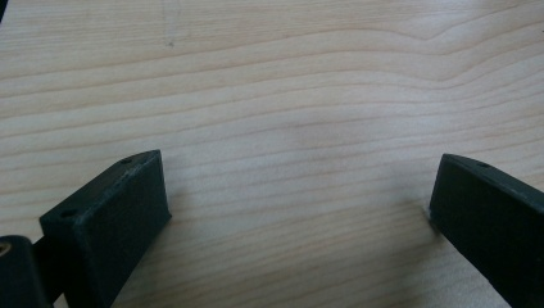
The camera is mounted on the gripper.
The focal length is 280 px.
> What's the distance to the spot at 412,12 from the camera position?
5.6 inches
> Please determine whether the spot at 325,143 is closer to the camera than the spot at 98,211. Reply YES or NO.
NO
> Tell me how far into the scene the spot at 516,239 sits, measured from the camera.
2.4 inches
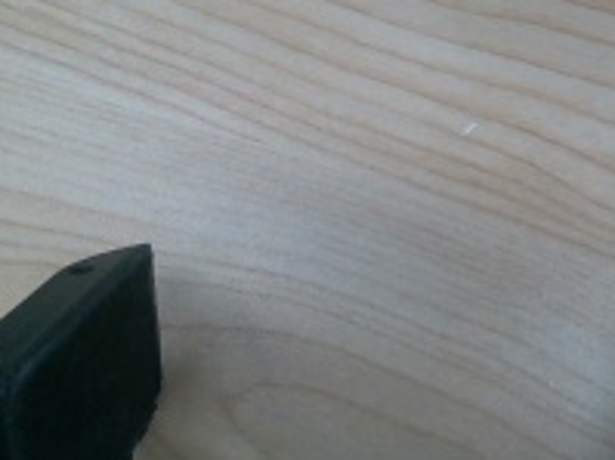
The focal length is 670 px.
> What's the distance to the spot at 143,143 from the camera position?
5.0 inches
> Please determine whether the spot at 492,155 is closer to the camera than the spot at 44,38. Reply YES or NO.
YES
> Tell me how far into the scene the spot at 304,78 sits, measured from the camera.
5.2 inches
